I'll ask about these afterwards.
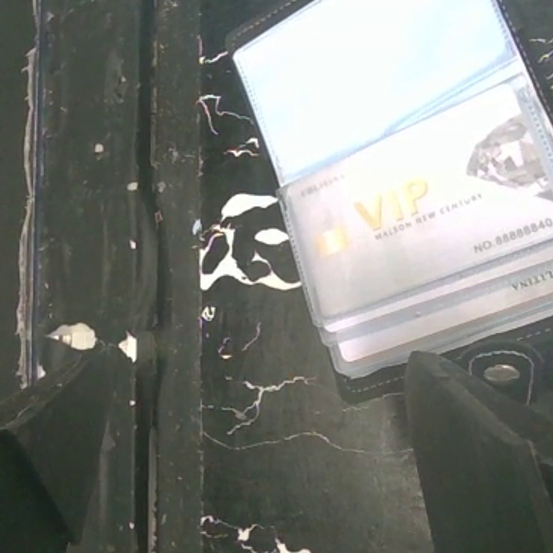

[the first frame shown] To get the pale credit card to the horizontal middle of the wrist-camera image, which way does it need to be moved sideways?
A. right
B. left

B.

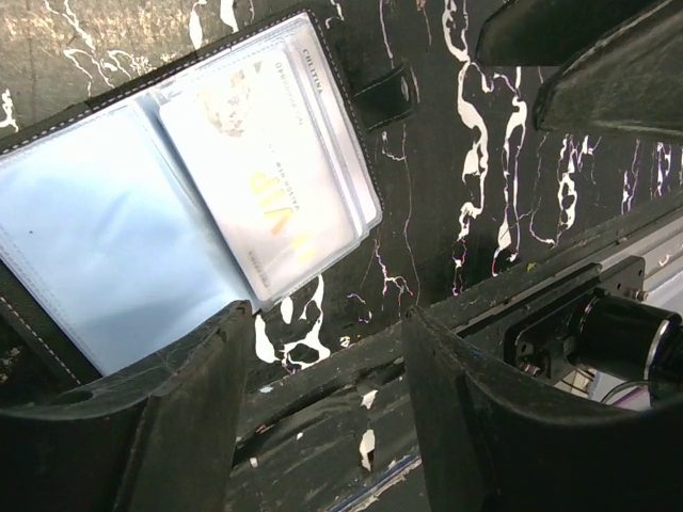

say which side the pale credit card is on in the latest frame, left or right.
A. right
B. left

B.

